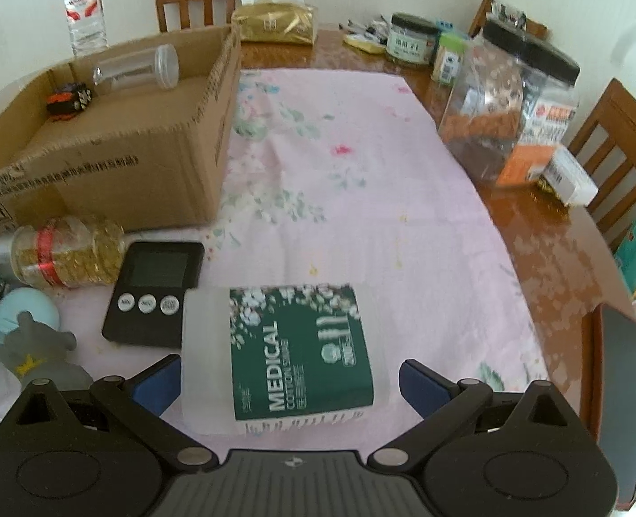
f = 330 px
Is point 268,334 more than 30 centimetres from where the picture was taken?
Answer: No.
Guess how far point 39,245 is from the lens. (in centimetres) Write numbers in words.
Answer: Fourteen centimetres.
Check if point 284,360 is closer to camera than point 382,234.
Answer: Yes.
